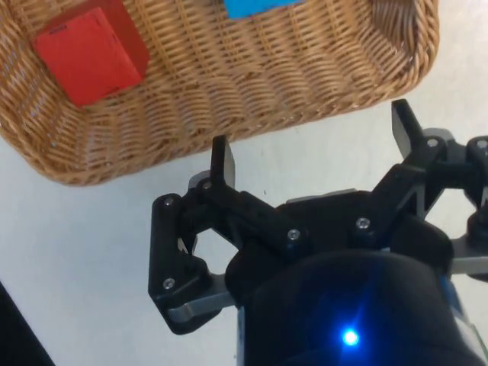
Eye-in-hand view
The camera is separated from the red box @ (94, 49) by 28 cm.
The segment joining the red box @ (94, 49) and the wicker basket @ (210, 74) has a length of 10 cm.
